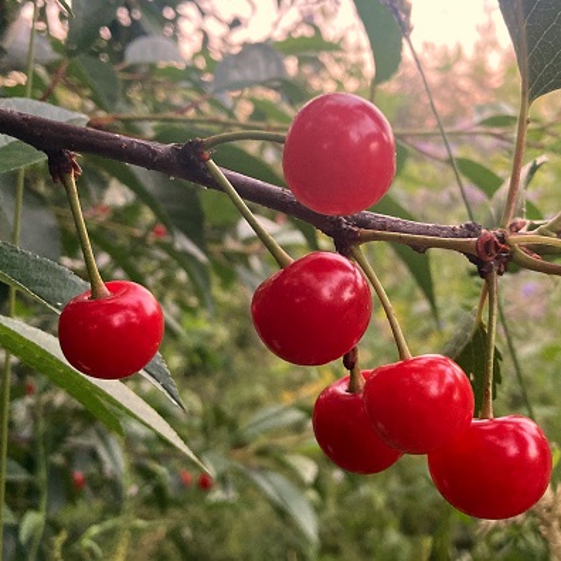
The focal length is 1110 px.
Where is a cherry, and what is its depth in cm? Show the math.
Position in the image: (339, 155)
Endpoints: (333, 214), (344, 94)
Apparent size = √((344 - 333)² + (214 - 94)²) = 121 px
Real size ≈ 1.9 cm
Depth = focal length × real size / apparent size = 1110 × 1.9 / 121 = 17.4 cm
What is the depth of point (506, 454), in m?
0.19
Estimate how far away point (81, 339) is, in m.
0.19
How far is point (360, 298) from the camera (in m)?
0.19
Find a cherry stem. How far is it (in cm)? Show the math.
Position in the image: (489, 346)
Endpoints: (486, 418), (493, 271)
Apparent size = √((493 - 486)² + (418 - 271)²) = 147 px
Real size ≈ 2.7 cm
Depth = focal length × real size / apparent size = 1110 × 2.7 / 147 = 20.4 cm
